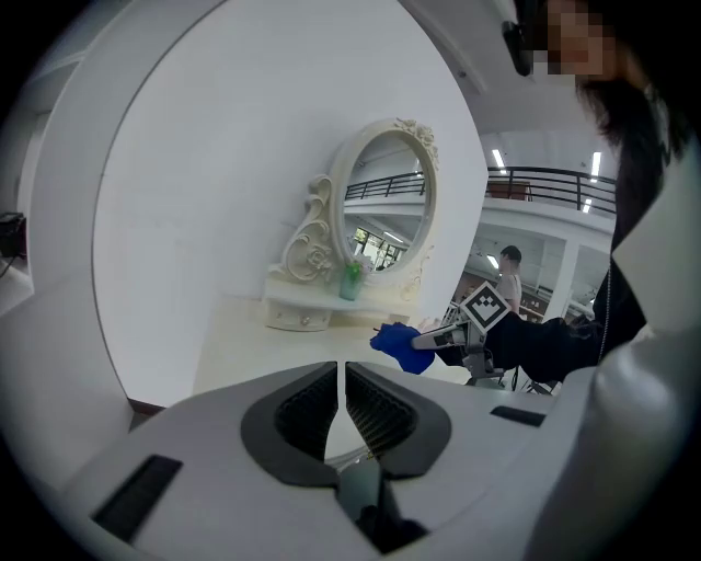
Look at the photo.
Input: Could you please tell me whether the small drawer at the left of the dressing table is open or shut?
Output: The small drawer is shut.
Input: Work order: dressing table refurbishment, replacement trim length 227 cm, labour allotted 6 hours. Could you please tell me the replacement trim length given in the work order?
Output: The replacement trim length is 227 cm.
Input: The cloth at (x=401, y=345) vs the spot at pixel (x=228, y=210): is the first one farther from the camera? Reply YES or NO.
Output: NO
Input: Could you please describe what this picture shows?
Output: A wide-angle view past a gripper's dark jaws shows a cream dressing table with an ornate mirror and a green vase, while a person on the right uses a device with a square black-and-white marker to hold something blue over the tabletop, and another person stands in the background.
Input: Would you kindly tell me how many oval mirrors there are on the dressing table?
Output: There is one oval mirror on the dressing table.
